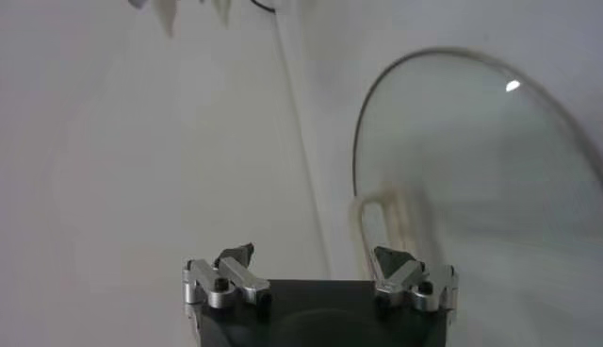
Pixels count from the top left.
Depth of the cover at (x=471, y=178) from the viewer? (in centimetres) 23.2
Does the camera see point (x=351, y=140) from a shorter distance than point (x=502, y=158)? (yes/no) no
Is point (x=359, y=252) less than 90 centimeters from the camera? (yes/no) yes
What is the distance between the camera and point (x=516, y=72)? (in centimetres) 18.2
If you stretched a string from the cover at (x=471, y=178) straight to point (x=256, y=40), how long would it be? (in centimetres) 51.4
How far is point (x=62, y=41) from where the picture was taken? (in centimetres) 53.6
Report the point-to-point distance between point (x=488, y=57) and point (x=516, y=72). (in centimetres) 2.2
